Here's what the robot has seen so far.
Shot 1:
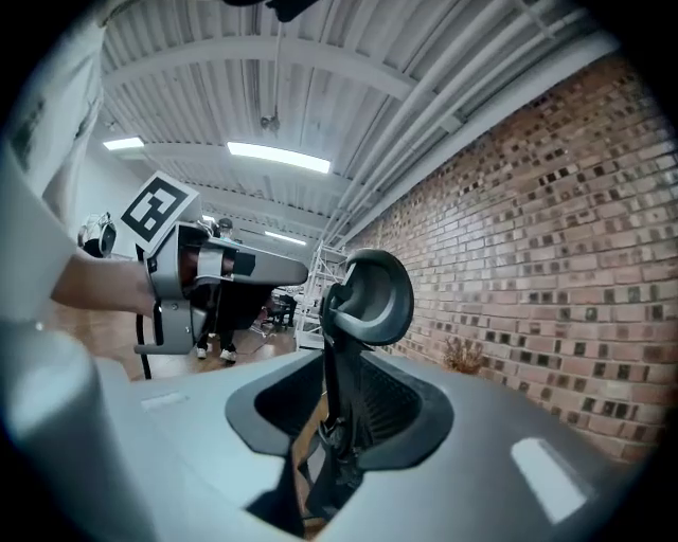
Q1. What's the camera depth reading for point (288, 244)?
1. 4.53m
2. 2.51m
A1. 1

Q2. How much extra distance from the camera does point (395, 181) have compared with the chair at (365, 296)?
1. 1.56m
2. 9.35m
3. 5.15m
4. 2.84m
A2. 1

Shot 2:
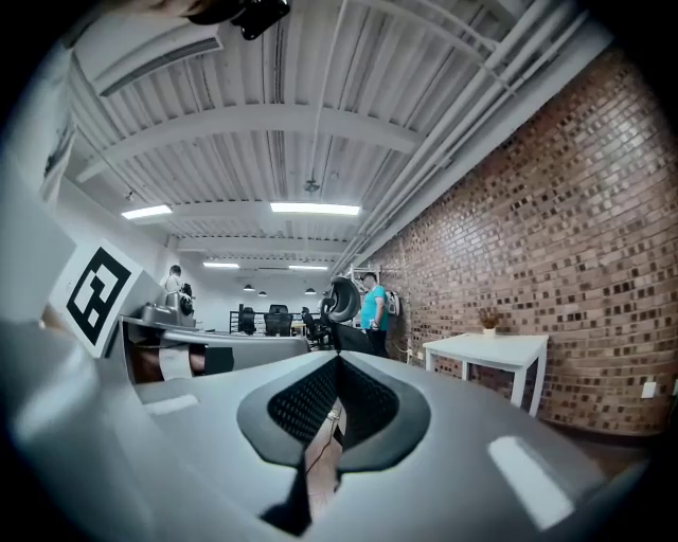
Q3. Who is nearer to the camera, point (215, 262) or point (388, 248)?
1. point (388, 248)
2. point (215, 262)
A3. 1

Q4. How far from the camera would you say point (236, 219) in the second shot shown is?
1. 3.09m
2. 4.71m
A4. 1

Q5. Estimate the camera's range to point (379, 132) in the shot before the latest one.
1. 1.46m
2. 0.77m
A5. 1

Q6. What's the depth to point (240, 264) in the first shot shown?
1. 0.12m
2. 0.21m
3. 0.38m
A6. 1

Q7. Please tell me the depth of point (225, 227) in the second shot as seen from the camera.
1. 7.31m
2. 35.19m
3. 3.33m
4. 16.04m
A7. 3

